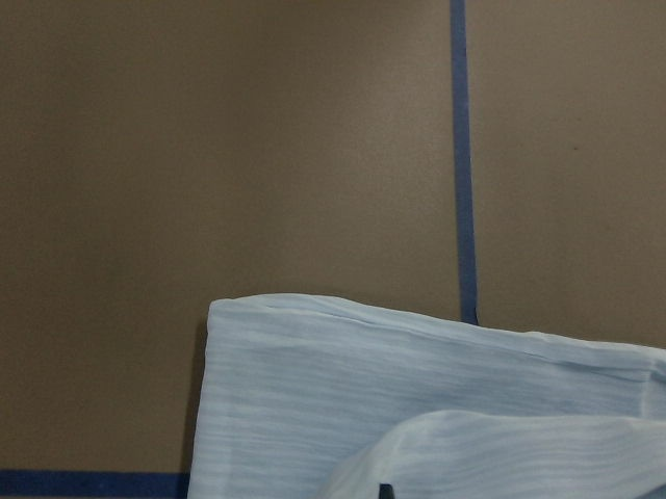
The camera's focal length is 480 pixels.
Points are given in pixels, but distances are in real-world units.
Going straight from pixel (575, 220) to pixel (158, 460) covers 24 cm.
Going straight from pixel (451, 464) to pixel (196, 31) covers 25 cm.
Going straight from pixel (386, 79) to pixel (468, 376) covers 16 cm.
